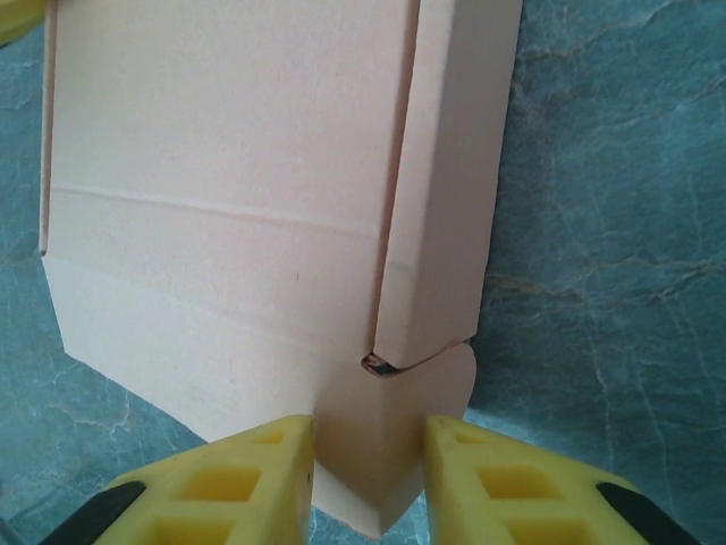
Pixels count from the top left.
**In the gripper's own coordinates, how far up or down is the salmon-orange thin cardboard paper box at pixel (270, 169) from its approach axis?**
up 0.049 meters

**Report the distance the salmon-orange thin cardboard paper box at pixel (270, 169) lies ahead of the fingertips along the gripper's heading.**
0.030 meters

